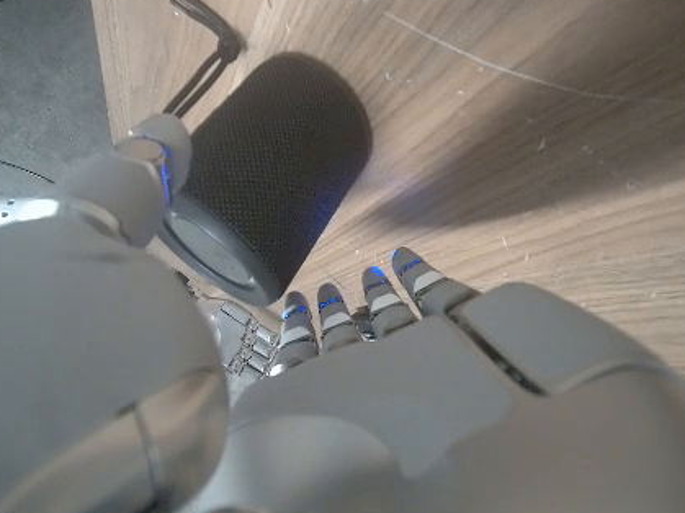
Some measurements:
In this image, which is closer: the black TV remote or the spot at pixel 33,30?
I don't see the black TV remote anywhere in the frame.

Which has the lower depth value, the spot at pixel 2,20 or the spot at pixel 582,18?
Looks like the spot at pixel 582,18.

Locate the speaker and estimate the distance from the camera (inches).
272,162, 6 in

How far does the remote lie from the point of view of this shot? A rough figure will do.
I can't answer that: there isn't a remote in the photo.

